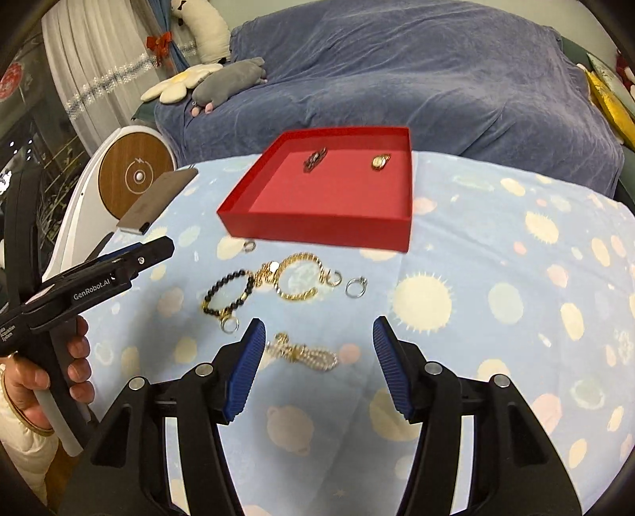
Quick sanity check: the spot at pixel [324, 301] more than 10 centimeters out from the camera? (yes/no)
yes

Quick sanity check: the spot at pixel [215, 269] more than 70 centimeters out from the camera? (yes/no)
no

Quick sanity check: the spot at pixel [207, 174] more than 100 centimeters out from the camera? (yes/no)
no

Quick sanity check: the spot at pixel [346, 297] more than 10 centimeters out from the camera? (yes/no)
yes

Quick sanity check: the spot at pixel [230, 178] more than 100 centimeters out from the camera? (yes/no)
no

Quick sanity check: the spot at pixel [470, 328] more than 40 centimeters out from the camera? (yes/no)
no

